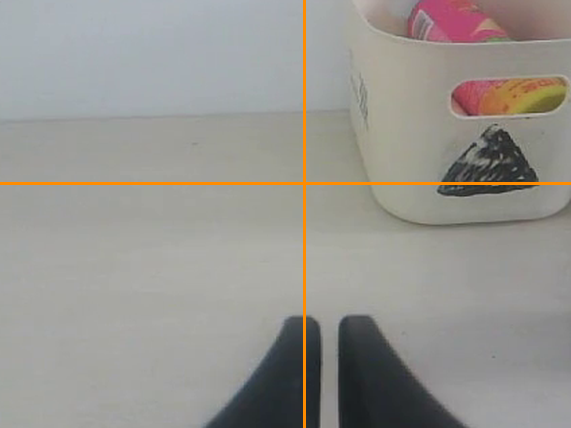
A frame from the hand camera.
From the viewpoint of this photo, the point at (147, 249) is 49.0 centimetres away.
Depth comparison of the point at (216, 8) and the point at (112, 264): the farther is the point at (216, 8).
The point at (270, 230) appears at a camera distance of 50.4 centimetres.
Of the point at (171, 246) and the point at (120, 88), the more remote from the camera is the point at (120, 88).
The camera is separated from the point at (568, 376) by 36.2 centimetres.
